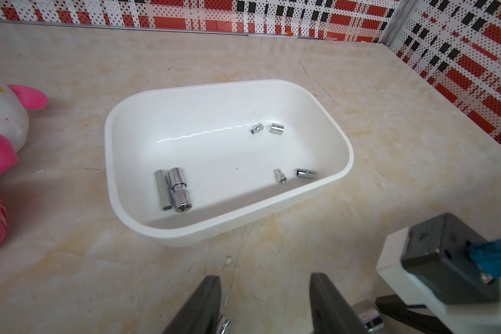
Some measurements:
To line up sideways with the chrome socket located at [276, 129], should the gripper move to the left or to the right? right
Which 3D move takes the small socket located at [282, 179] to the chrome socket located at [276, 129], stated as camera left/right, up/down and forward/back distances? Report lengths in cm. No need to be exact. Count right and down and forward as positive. [-1, -7, 4]
